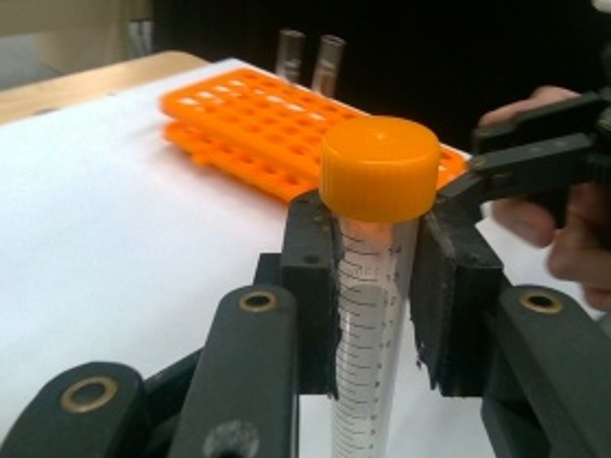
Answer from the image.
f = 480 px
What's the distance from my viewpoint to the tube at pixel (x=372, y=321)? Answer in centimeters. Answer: Roughly 10.0 cm
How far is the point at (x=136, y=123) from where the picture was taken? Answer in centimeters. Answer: Roughly 45.3 cm
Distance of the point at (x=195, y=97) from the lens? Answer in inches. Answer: Roughly 16.1 in
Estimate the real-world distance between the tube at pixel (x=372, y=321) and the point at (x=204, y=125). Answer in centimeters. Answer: Roughly 31.4 cm
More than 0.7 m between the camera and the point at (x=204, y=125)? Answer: No
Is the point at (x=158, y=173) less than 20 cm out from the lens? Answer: No
